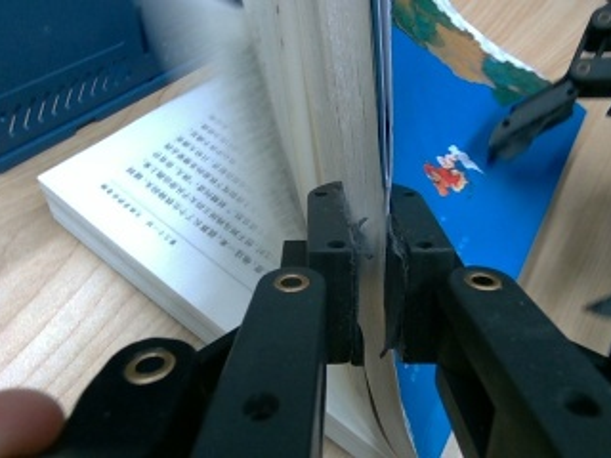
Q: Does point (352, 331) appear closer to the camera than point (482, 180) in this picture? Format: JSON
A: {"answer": true}
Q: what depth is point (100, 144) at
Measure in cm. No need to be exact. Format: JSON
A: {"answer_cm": 18}
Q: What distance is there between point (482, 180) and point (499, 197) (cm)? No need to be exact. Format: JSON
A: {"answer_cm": 1}
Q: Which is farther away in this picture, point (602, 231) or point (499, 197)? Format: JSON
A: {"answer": "point (602, 231)"}
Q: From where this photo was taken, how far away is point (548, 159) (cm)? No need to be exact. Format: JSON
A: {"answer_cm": 21}
